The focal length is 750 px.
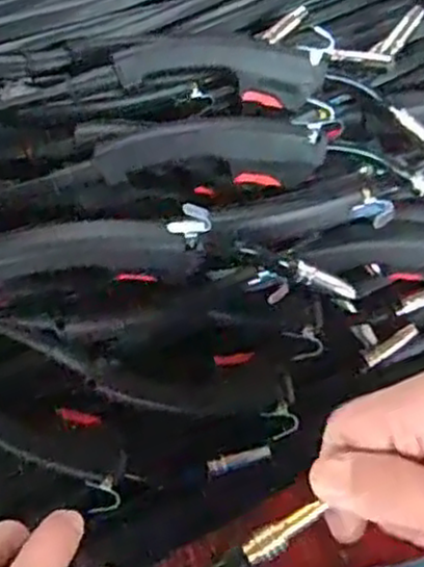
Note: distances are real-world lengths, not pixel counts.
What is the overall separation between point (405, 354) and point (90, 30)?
0.405 meters

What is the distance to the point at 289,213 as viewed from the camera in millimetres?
563

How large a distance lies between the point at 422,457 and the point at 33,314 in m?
0.361

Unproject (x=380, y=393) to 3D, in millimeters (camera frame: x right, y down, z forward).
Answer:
(67, 43, 312)

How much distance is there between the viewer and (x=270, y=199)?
1.858 ft

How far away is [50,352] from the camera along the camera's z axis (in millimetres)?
590

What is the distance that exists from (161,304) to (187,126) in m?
0.148

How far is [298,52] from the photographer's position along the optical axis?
585 millimetres

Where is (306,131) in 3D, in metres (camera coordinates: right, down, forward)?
(0.067, -0.108, 0.534)

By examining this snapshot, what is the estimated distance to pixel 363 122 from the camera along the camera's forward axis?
61.7 cm

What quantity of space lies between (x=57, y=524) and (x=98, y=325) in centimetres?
26.8

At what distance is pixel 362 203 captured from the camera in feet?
1.838

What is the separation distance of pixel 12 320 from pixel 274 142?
0.806ft

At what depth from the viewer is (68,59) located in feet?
2.007

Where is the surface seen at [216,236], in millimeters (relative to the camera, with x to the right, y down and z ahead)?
(3, -35, 560)

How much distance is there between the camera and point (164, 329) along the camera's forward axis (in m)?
0.616

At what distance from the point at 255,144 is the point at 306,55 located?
10.0cm

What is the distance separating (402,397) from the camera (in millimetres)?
306
